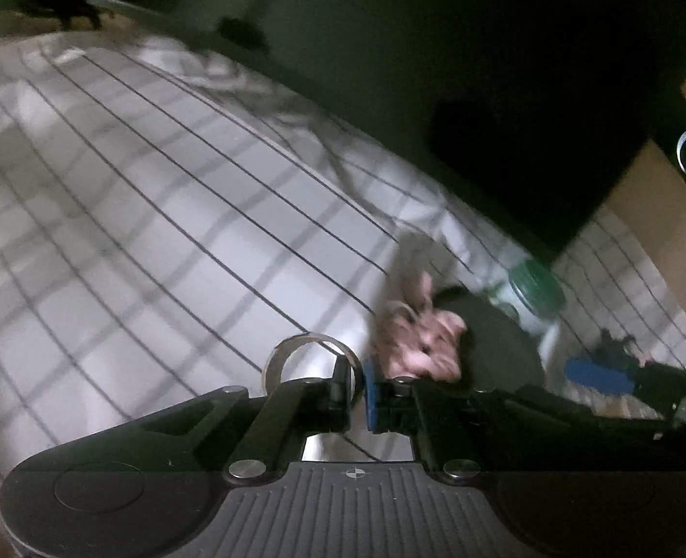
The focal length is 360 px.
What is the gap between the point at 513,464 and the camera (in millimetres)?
61

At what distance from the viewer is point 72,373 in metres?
0.14

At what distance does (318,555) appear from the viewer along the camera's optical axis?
0.04m

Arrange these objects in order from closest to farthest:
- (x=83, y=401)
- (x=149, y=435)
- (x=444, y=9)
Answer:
(x=149, y=435)
(x=83, y=401)
(x=444, y=9)

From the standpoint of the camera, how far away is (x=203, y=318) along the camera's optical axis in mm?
208

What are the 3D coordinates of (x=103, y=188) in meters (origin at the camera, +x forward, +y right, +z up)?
(0.219, -0.176, 0.065)

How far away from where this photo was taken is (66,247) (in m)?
0.18

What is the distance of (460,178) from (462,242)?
92 mm

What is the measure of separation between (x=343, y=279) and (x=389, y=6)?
0.847 ft

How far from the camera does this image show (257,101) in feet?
1.28

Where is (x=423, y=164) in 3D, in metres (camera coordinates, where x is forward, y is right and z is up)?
(0.337, 0.078, 0.112)

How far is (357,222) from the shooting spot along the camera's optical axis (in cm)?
28.6

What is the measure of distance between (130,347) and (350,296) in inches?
5.57

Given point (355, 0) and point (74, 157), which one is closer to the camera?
point (74, 157)

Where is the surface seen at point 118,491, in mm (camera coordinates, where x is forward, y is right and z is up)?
(48, -41, -38)

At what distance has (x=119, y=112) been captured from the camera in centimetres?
25.0

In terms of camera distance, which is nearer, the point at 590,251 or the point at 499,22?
the point at 499,22

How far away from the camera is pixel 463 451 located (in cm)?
6.6

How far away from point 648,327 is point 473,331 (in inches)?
15.77

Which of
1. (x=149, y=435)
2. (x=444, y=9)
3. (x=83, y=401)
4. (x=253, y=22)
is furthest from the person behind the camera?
(x=253, y=22)

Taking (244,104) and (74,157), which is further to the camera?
(244,104)

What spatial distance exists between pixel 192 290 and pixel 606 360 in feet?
1.64

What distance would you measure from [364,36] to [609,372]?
0.35 m
